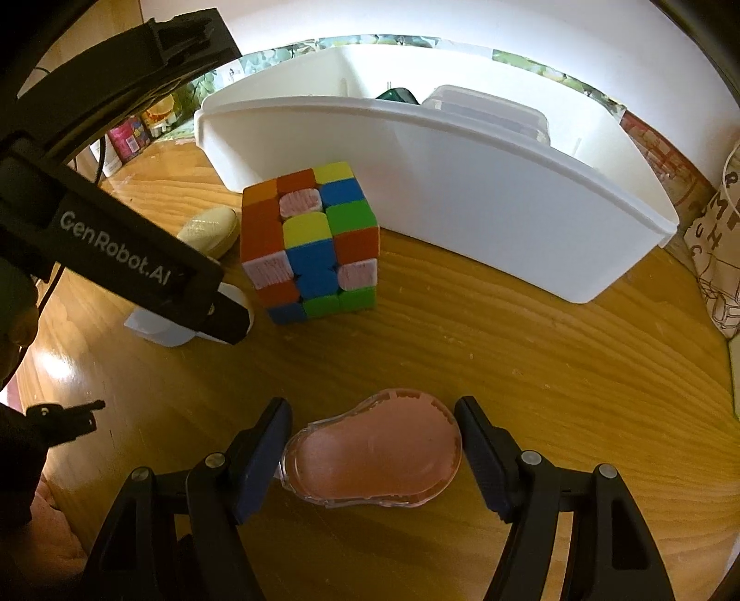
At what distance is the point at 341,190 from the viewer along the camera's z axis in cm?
11.1

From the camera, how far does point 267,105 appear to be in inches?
4.18

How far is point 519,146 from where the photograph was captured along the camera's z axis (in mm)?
81

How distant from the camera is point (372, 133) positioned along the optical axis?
107 millimetres

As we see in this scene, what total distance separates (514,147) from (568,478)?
116 mm

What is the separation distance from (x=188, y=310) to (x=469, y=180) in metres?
0.12

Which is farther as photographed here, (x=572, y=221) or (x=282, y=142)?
(x=282, y=142)

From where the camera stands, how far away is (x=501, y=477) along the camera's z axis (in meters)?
0.07

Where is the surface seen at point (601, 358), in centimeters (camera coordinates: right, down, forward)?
(13.5, 1.9, 12.9)

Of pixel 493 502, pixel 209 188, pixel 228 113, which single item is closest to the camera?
pixel 493 502

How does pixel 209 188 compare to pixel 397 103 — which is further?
pixel 209 188

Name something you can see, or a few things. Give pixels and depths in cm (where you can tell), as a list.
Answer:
- printed paper bag (717, 250)
- clear lidded box (486, 109)
- long white plastic bin (463, 185): 11.3 cm
- gold tin (211, 229): 15.9 cm
- cube (315, 245): 9.9 cm

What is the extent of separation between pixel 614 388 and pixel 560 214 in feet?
0.35

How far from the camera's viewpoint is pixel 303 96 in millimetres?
99

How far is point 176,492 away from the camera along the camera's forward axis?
0.06 meters

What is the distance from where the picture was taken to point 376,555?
93 millimetres

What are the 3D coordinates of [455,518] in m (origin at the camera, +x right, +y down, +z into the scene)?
(0.035, 0.082, 0.099)

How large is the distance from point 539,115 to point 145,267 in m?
0.17
